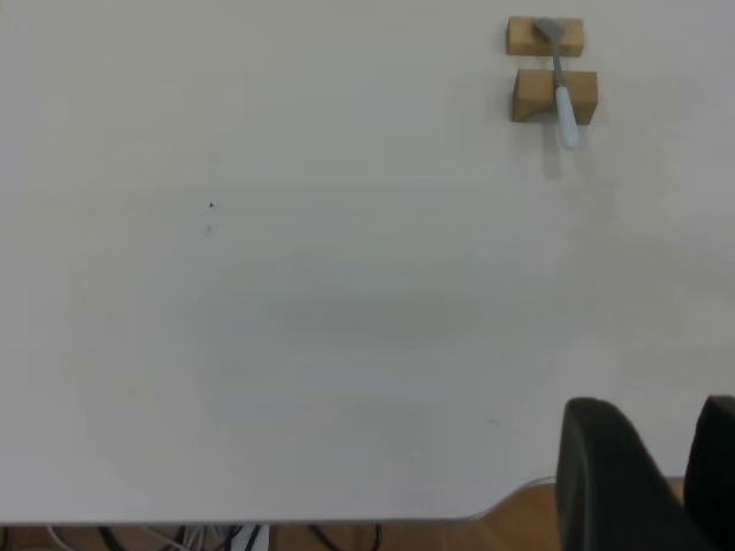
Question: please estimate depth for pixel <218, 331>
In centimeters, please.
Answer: approximately 52.3 cm

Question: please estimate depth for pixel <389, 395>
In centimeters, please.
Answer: approximately 49.8 cm

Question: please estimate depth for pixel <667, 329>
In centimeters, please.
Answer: approximately 50.9 cm

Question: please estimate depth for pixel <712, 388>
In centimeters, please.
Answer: approximately 49.1 cm

